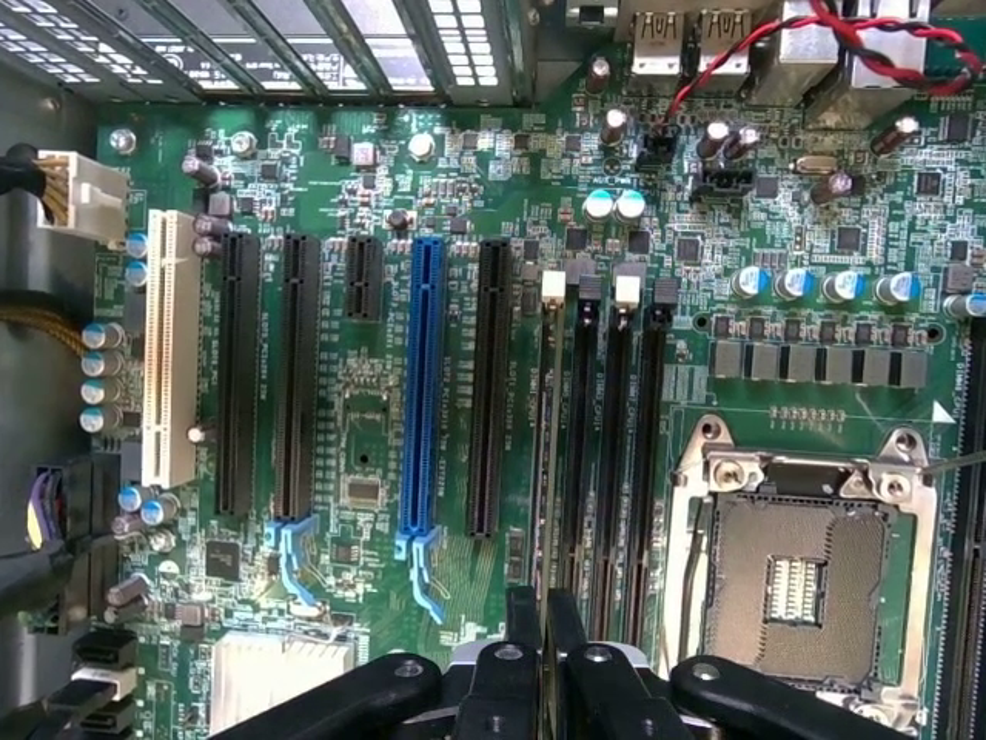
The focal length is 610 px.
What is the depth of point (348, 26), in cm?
14.7
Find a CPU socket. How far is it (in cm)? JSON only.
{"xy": [794, 572], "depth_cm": 18.3}
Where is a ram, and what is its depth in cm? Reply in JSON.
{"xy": [541, 463], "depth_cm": 18.9}
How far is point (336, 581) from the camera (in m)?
0.199
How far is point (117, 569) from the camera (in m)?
0.205
